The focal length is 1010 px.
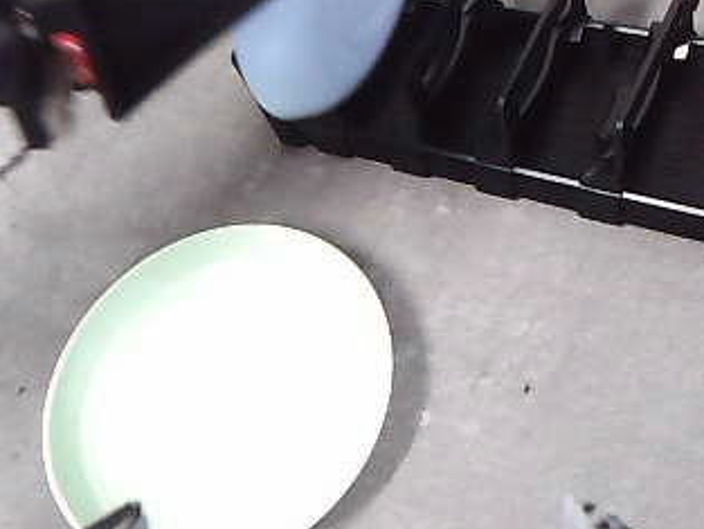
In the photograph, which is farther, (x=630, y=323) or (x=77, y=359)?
(x=77, y=359)

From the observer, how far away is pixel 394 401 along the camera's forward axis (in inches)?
20.60

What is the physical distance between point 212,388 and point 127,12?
0.224 metres

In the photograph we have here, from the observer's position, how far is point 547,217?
0.548 m

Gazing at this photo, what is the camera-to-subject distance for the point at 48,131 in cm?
44.9

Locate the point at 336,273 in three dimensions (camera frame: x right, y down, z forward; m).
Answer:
(-0.008, 0.005, 0.549)

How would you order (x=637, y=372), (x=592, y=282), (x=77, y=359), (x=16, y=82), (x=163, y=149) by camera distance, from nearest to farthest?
(x=16, y=82) < (x=637, y=372) < (x=592, y=282) < (x=77, y=359) < (x=163, y=149)

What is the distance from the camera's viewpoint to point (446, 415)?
51.0cm

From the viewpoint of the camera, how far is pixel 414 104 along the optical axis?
0.547 metres

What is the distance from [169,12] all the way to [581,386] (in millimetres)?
258

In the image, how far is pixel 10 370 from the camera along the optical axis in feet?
2.012

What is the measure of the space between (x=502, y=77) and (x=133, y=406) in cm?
28.1

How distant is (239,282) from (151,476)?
11.9 centimetres

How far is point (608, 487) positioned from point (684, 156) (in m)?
0.180

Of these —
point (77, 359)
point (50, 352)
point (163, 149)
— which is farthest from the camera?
point (163, 149)

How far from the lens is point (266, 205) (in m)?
0.615

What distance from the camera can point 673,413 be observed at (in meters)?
0.473

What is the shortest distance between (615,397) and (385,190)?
0.186 meters

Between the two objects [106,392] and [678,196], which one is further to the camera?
[106,392]

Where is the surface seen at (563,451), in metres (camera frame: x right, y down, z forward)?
(0.102, 0.090, 0.481)

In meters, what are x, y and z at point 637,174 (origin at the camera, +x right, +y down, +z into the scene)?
(0.150, -0.047, 0.532)

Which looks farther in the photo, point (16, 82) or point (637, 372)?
point (637, 372)

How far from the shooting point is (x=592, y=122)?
21.91 inches
